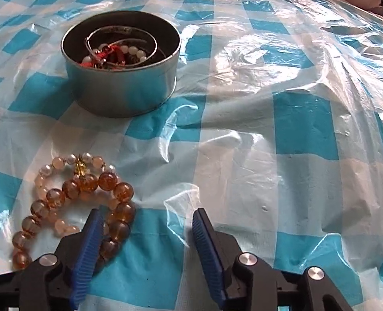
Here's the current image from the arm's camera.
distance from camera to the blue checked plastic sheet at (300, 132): 0.17 meters
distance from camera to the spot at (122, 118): 0.17 meters
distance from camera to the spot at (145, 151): 0.16 meters
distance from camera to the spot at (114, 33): 0.19 meters
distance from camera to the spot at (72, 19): 0.27 meters
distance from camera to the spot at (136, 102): 0.17 meters
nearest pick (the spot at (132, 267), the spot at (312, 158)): The spot at (132, 267)
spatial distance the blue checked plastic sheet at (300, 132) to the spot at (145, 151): 0.12 meters
